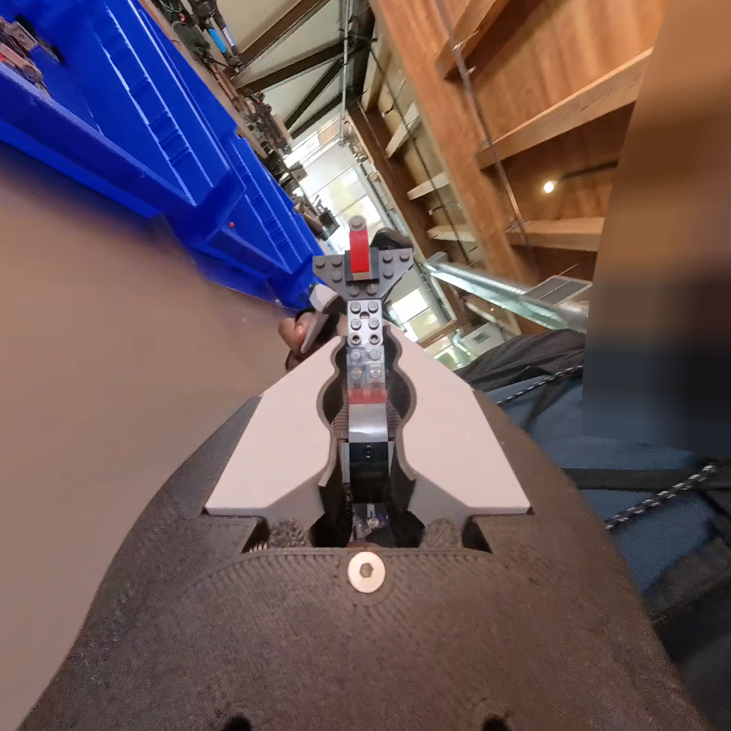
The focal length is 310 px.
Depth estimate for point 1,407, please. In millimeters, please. 135 mm
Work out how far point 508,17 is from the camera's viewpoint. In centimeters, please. 301.1 cm
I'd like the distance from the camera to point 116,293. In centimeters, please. 23.1 cm
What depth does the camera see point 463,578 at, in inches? 1.9 in
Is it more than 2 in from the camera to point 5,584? Yes
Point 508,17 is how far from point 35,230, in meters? 4.652 m
